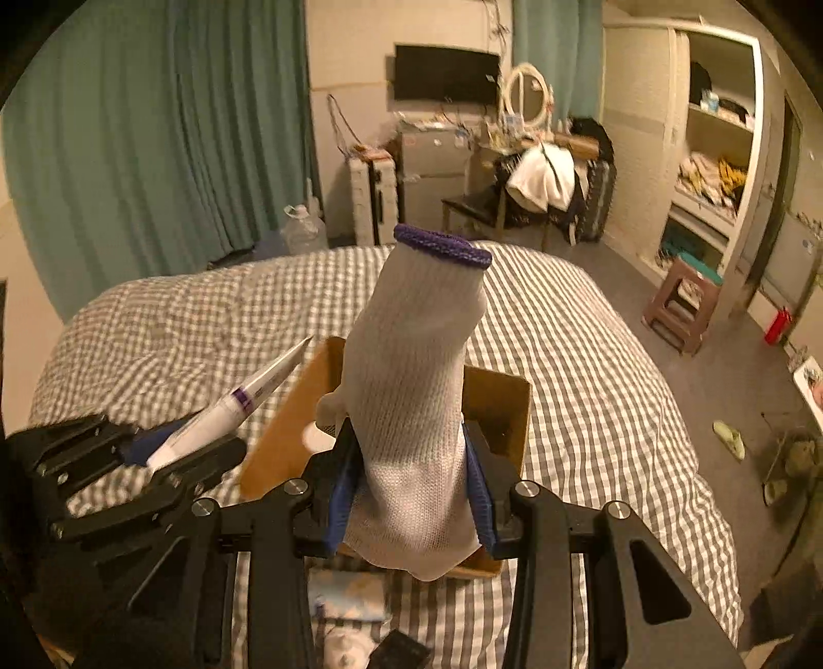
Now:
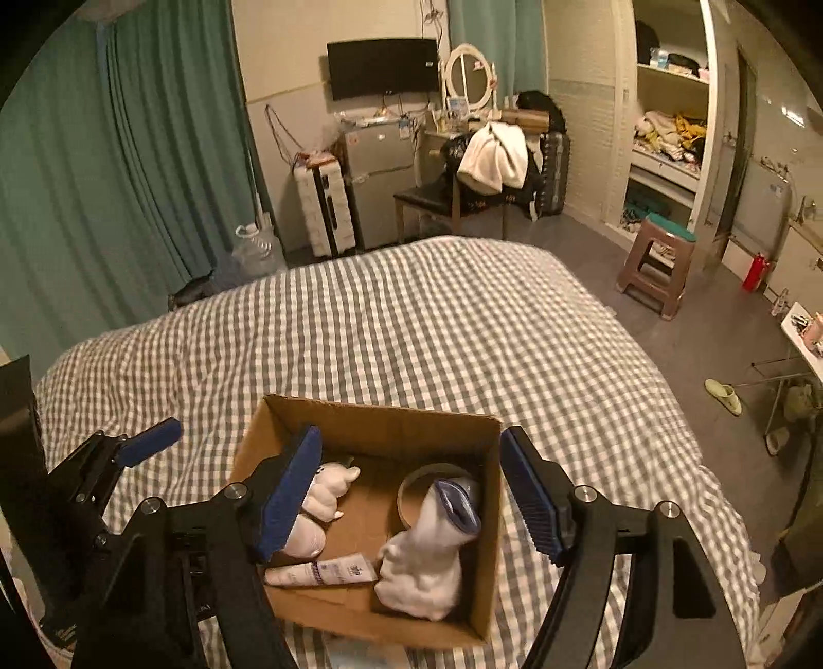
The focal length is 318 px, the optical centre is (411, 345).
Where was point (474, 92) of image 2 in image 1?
[530, 112]
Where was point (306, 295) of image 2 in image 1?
[363, 270]
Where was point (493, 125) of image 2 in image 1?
[545, 146]
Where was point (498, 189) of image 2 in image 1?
[543, 208]
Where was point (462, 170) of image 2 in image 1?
[510, 185]
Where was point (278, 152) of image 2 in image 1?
[335, 141]
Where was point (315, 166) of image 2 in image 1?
[370, 160]
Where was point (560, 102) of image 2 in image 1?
[611, 133]
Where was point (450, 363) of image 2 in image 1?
[486, 346]
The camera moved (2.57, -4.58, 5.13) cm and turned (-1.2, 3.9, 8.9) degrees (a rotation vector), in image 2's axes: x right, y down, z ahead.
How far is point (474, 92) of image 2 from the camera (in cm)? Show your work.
Match in image 1: (530, 112)
Lens distortion: too large to triangulate
Depth ≈ 173.5 cm
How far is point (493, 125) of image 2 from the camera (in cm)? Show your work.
Match in image 1: (545, 146)
Lens distortion: too large to triangulate
Depth ≈ 104.3 cm
